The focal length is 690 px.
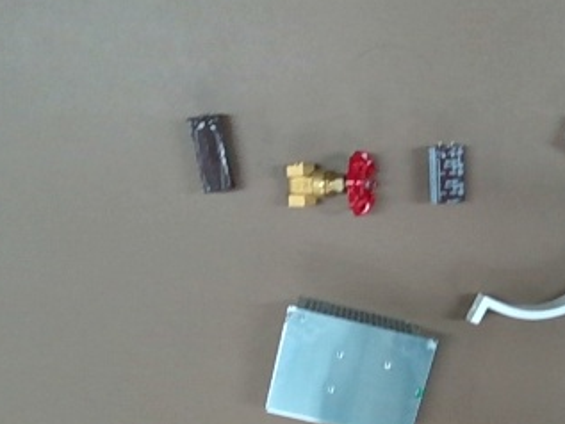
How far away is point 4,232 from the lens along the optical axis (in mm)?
633

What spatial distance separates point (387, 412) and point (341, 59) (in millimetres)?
300

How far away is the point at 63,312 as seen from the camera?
0.640 metres

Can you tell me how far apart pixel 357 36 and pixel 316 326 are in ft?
0.789

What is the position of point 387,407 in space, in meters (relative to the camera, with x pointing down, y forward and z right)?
(0.169, 0.580, 0.091)

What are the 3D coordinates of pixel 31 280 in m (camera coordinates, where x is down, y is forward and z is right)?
(0.062, 0.638, -0.218)

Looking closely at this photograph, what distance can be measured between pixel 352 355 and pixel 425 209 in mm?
140

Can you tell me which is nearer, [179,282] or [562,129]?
[562,129]

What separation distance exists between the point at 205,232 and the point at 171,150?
7.4cm

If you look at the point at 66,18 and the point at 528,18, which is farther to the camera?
the point at 66,18

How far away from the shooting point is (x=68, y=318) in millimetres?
640

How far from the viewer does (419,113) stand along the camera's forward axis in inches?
22.73

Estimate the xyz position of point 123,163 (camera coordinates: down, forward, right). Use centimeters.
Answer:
(-3.9, 61.3, -13.1)

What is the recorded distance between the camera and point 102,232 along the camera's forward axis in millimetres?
624

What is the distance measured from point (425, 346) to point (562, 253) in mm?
148

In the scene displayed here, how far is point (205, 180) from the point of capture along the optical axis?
59.0 centimetres

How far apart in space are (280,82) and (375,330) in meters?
0.219

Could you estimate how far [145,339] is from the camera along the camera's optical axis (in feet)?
2.085

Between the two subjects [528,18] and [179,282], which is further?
[179,282]

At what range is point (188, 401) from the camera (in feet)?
2.101

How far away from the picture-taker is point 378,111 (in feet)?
1.909
